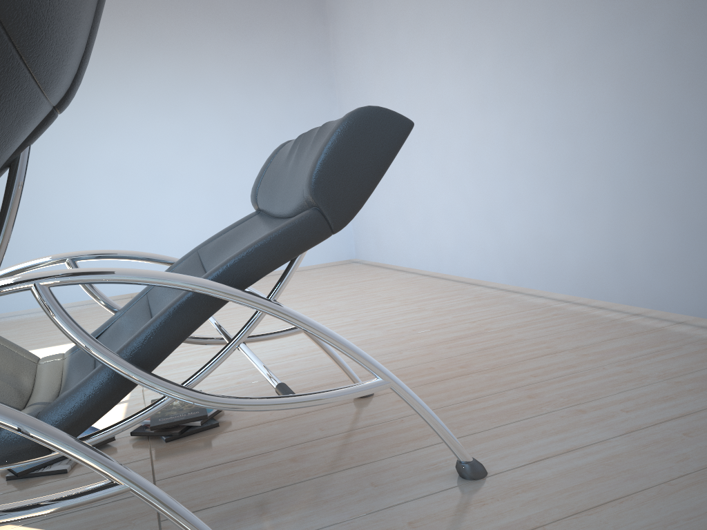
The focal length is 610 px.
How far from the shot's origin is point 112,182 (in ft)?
18.7

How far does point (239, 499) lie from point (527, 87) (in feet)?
9.35

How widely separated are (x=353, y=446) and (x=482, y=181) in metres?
2.67

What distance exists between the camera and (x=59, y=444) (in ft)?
3.34

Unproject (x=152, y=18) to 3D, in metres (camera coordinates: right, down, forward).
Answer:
(-1.88, -2.31, 5.74)

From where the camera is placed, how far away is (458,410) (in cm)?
203

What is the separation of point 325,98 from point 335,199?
5.22 metres

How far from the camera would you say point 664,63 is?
265cm

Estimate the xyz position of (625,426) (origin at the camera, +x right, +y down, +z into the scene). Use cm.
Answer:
(78, 47, 176)

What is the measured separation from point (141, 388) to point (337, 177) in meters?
1.76

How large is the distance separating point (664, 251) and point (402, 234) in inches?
110

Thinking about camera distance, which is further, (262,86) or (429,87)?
(262,86)

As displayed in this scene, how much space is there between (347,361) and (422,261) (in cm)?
247

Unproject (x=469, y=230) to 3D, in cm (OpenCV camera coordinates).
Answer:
(82, -25, 435)

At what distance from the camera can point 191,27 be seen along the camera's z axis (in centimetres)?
586

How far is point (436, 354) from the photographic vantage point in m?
2.72

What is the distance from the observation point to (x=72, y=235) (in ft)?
18.5

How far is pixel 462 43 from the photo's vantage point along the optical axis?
4087 millimetres

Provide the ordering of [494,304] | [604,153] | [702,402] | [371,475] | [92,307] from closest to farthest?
1. [371,475]
2. [702,402]
3. [604,153]
4. [494,304]
5. [92,307]

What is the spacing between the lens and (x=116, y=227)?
575 cm

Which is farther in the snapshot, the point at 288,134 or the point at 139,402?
the point at 288,134

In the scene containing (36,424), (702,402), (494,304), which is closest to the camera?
(36,424)

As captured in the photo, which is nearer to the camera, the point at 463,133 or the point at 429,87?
the point at 463,133
